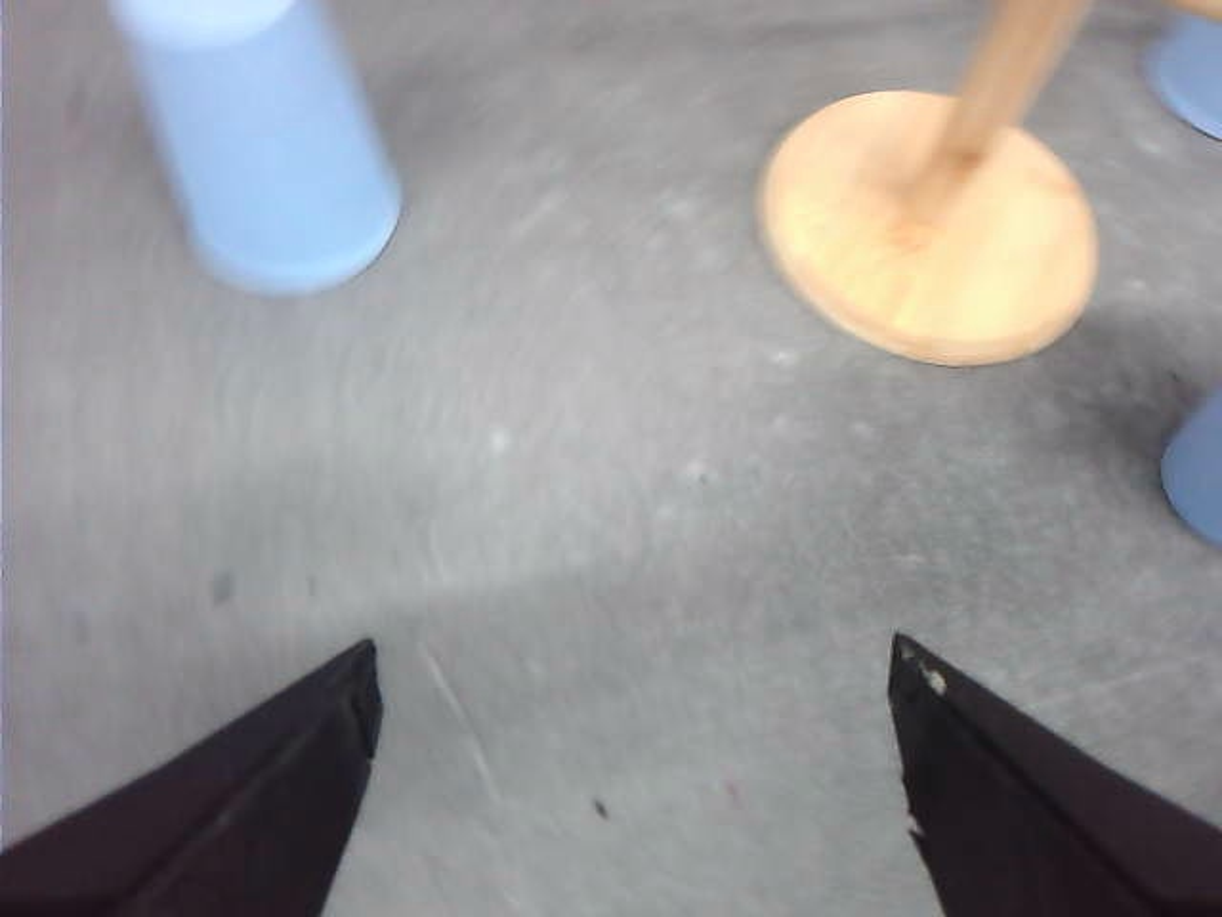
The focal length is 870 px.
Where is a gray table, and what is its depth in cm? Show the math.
Position in the image: (631, 497)
Endpoints: (14, 458), (1158, 458)
Size in the image = 1158 - 14 = 1144 px
True size ≈ 44.4 cm
Depth = focal length · true size / size in the image = 870 · 44.4 / 1144 = 33.8 cm
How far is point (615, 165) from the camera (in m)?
0.406
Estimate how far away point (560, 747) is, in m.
0.289
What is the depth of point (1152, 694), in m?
0.317
